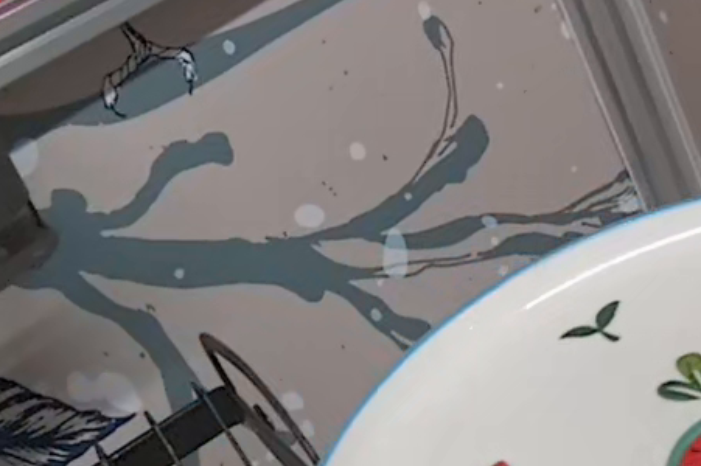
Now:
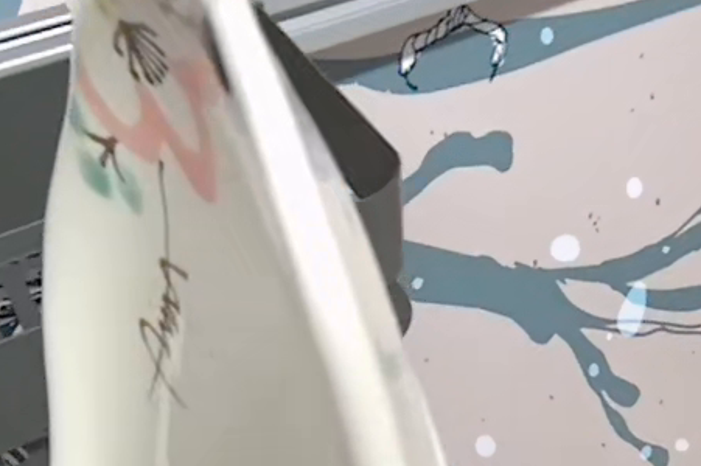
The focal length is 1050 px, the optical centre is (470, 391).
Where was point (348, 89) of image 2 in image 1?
[63, 129]
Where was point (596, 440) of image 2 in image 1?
hidden
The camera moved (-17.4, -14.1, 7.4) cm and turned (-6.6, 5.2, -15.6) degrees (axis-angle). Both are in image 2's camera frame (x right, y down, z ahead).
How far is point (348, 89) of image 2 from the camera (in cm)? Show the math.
Same point in image 1: (63, 129)
Lens distortion: small, but non-square pixels can throw off triangulation
Depth ~ 48.6 cm
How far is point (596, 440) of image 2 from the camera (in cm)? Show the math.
Same point in image 1: hidden, so can't triangulate
Depth ~ 63.9 cm
